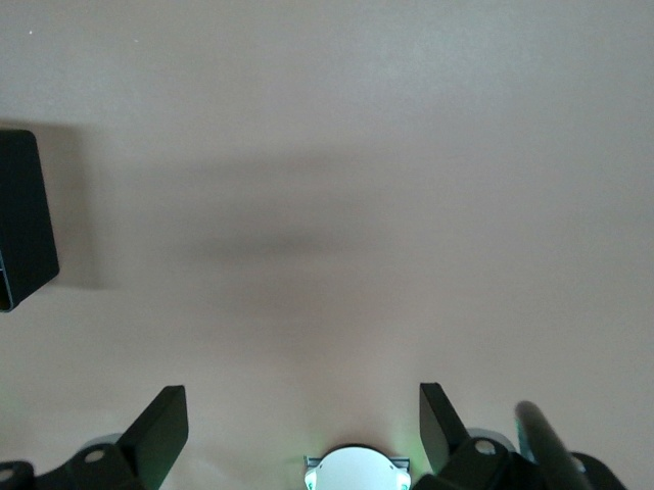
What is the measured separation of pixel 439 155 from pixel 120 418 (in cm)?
70.7

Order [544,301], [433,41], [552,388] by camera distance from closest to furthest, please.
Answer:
[433,41] < [544,301] < [552,388]

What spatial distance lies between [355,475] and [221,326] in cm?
33.2

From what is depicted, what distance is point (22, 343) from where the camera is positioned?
670 mm

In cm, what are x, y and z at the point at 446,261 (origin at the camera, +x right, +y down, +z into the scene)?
(16.4, 2.1, 55.7)

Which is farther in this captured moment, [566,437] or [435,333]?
[566,437]

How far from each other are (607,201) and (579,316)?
17.1 centimetres

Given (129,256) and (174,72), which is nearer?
(174,72)

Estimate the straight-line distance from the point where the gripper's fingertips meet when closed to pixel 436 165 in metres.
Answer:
0.415

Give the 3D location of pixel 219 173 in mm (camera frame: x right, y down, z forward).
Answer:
(-151, -101, 541)

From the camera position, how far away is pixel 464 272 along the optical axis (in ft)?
1.839

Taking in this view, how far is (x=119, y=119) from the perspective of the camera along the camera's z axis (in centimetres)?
52.8

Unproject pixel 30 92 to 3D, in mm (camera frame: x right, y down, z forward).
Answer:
(-401, -207, 524)

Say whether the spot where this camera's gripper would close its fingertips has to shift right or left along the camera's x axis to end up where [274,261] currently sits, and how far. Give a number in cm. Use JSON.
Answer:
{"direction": "left", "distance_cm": 7.0}

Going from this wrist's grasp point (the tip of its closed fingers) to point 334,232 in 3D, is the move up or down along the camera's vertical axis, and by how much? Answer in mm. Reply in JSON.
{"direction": "up", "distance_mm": 80}

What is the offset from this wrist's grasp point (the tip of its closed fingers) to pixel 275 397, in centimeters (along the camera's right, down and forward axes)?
(-8.1, 19.5, 50.1)

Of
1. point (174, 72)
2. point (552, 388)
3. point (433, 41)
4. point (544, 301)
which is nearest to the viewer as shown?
point (433, 41)

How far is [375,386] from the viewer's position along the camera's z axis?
640 millimetres

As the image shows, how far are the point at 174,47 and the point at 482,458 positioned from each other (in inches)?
21.58

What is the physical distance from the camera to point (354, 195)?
53.6 centimetres

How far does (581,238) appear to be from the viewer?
1.736ft

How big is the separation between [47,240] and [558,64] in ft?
2.367

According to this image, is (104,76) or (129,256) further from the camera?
(129,256)

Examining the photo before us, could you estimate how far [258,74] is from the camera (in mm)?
494

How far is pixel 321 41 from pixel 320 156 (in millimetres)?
138

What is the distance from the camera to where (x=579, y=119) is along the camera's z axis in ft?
1.576

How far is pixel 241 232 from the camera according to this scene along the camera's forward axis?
56.8cm
